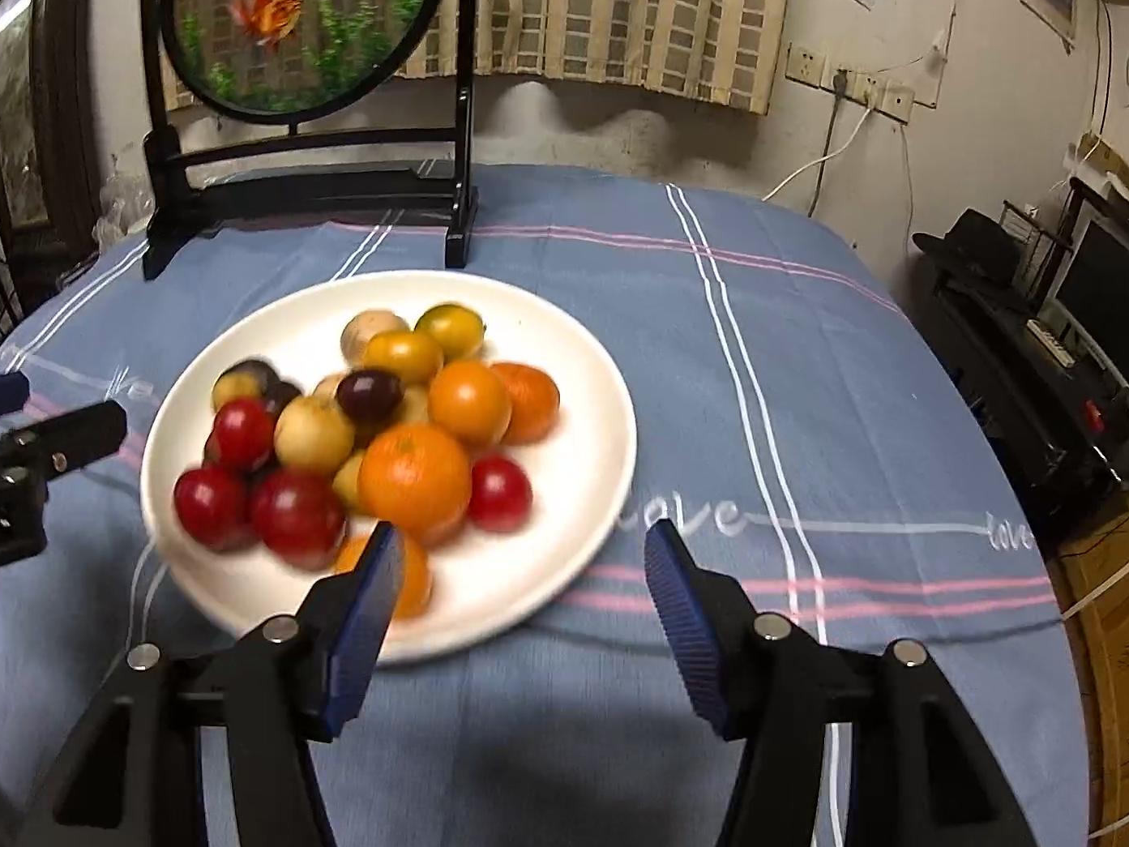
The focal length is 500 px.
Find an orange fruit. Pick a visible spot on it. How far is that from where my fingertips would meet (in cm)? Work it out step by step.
Where the fingertips would meet: at (531, 542), depth ≈ 12.9 cm
Orange fruit: at (414, 473), depth ≈ 18.4 cm
Ahead = object depth - fingertip depth = 18.4 - 12.9 = 5.5 cm
Right of the fingertips ≈ -4.4 cm
Down from the fingertips ≈ -1.0 cm
Total distance = √(ahead² + right² + down²) = √(5.5² + (-4.4)² + (-1.0)²) = 7.1 cm
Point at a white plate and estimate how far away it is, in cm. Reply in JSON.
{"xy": [491, 583], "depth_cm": 19.6}
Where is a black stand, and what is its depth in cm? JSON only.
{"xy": [338, 187], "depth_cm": 43.4}
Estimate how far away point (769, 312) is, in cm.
35.8
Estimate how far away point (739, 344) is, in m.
0.328
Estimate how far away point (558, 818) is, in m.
0.132
